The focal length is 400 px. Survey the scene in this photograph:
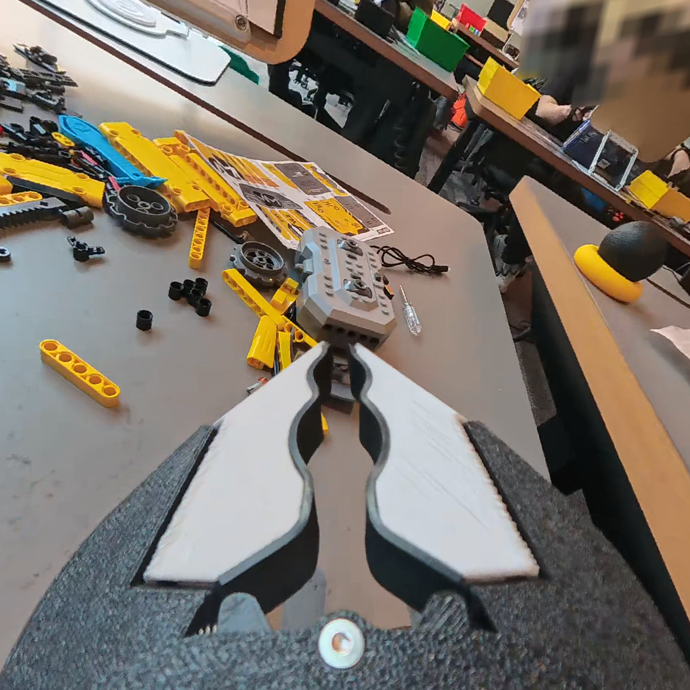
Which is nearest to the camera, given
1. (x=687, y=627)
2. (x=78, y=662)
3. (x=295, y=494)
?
(x=78, y=662)

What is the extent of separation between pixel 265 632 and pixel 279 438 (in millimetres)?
43

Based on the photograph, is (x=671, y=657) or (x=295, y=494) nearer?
(x=671, y=657)

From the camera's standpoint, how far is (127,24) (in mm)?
486

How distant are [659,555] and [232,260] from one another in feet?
1.02

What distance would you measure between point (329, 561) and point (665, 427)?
20.7 cm

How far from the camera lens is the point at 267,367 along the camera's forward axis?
0.757ft

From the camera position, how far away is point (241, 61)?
78.88 inches

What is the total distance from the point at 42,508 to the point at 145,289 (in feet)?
0.43

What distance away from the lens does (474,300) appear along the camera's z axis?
430mm

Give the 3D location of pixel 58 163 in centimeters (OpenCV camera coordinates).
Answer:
(-18.1, -11.2, 26.7)

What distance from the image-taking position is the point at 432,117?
1.98m

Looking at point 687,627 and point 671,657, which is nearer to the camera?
point 671,657

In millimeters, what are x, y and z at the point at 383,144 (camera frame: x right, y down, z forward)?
(164, -834, 1809)

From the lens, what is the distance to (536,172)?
5.368 feet

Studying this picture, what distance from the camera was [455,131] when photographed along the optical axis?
13.261ft

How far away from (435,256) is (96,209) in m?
0.33

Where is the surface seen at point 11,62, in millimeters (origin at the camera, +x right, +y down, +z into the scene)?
(-256, -213, 334)

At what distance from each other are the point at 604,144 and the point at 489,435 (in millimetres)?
1887

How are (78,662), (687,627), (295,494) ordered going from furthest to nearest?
1. (687,627)
2. (295,494)
3. (78,662)

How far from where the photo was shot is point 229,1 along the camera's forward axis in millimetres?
433

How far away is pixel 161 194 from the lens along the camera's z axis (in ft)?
0.91
